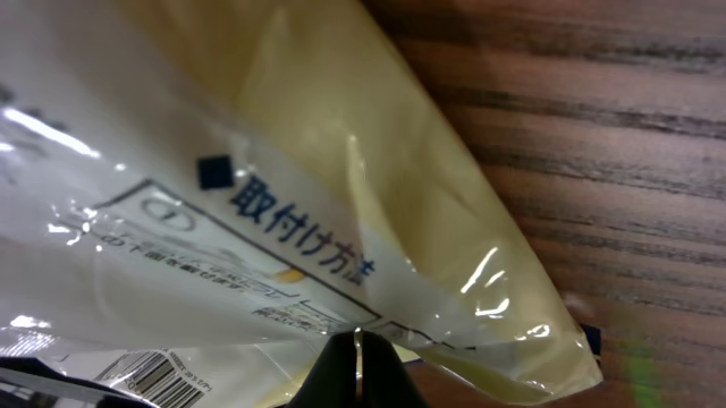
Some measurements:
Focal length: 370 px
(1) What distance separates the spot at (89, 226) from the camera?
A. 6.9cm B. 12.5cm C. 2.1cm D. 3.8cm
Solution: A
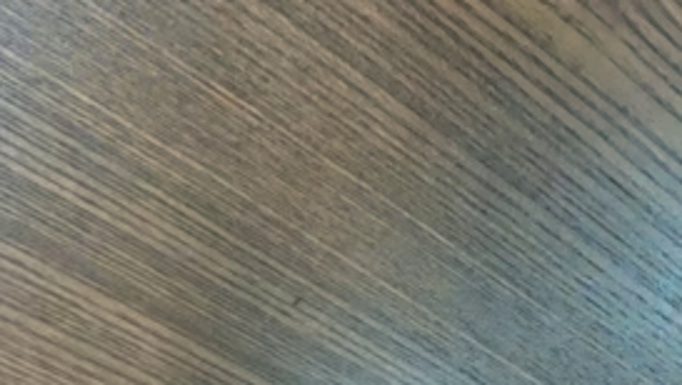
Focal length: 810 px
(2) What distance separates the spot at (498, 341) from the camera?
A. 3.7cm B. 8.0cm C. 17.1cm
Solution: C
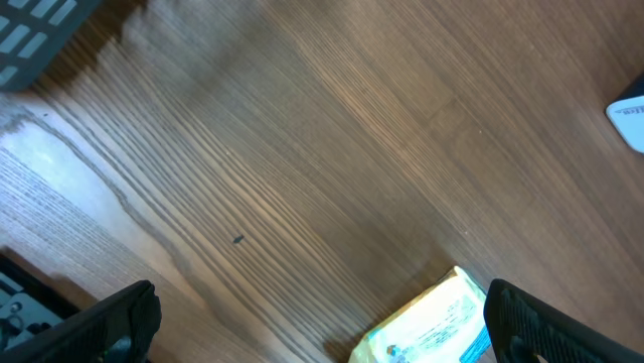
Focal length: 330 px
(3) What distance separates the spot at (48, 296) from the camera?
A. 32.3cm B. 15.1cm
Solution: A
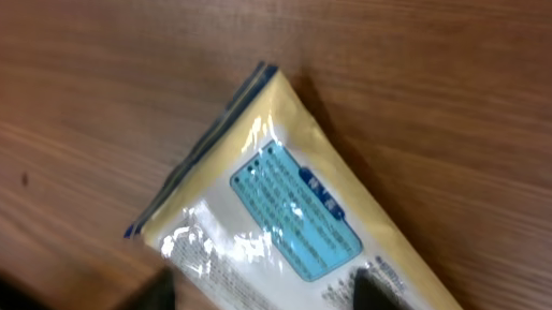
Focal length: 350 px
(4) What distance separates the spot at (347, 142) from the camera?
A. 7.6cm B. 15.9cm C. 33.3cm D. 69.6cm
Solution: B
